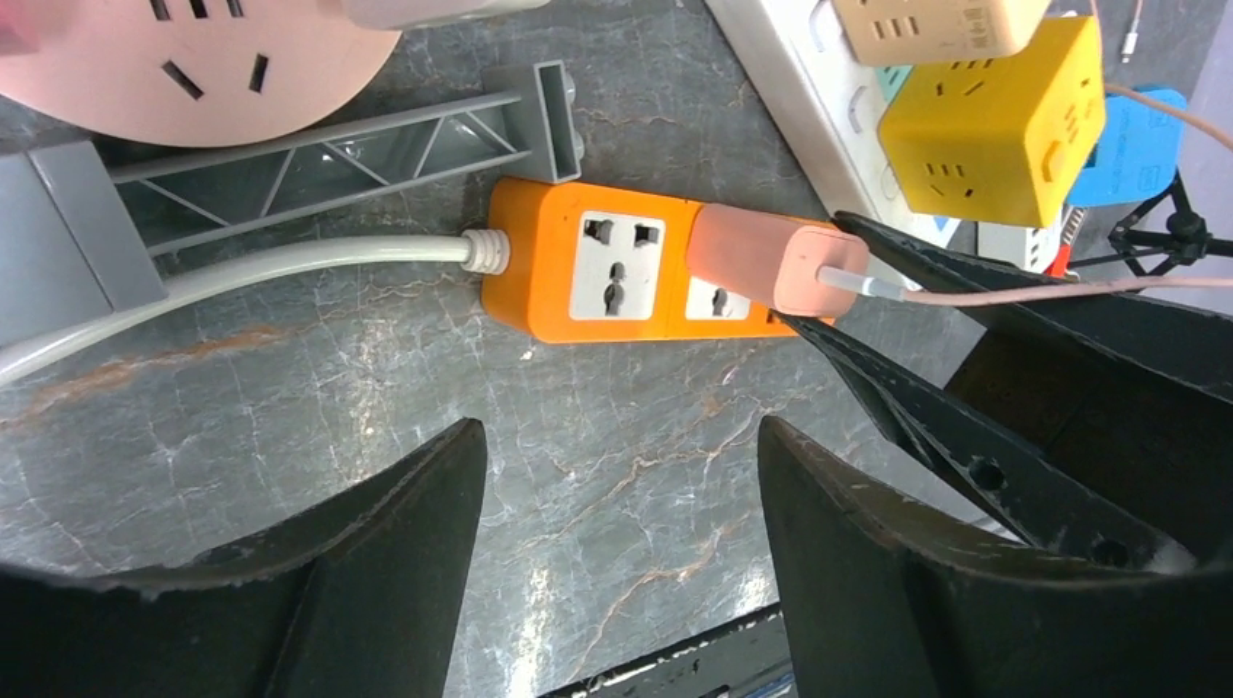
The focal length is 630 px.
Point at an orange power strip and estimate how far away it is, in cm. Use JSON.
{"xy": [596, 284], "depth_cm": 19.6}
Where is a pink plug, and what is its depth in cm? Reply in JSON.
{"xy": [759, 253], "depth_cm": 19.3}
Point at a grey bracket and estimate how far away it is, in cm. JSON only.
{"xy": [79, 272], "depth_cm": 11.9}
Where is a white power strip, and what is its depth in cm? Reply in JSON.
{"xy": [823, 93], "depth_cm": 23.8}
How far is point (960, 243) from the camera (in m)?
0.403
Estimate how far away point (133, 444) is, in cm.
15.9
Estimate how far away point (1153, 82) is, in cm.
54.7
